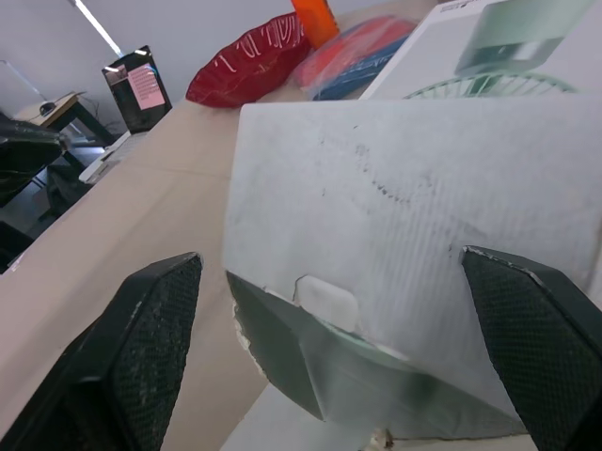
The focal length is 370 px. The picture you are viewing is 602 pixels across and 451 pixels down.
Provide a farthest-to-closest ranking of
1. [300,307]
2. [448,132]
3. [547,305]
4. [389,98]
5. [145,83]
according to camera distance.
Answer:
[145,83]
[389,98]
[300,307]
[448,132]
[547,305]

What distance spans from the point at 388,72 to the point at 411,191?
5.99 inches

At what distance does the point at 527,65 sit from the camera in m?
0.17

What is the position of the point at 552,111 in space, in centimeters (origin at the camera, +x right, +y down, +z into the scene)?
(6.5, -3.1, 9.4)

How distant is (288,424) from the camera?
0.20 metres

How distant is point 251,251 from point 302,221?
29mm

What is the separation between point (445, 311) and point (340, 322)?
35 mm

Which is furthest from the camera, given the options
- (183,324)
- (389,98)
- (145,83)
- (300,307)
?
(145,83)

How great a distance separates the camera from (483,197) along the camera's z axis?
0.10m

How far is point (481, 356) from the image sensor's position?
93mm

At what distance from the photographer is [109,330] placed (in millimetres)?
61

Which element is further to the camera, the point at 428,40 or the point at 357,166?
the point at 428,40

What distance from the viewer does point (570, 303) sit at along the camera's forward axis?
0.06m

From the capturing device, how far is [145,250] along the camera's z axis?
0.46m

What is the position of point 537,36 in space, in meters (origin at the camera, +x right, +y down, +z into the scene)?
(0.119, -0.099, 0.183)

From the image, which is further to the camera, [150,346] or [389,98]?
[389,98]

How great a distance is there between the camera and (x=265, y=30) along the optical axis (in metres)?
0.69

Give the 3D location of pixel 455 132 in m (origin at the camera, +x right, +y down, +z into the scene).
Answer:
(0.045, -0.029, 0.107)

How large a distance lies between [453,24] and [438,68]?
0.05m

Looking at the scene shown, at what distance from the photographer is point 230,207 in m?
0.17

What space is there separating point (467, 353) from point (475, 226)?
3.4 centimetres

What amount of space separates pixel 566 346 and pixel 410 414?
0.09 meters
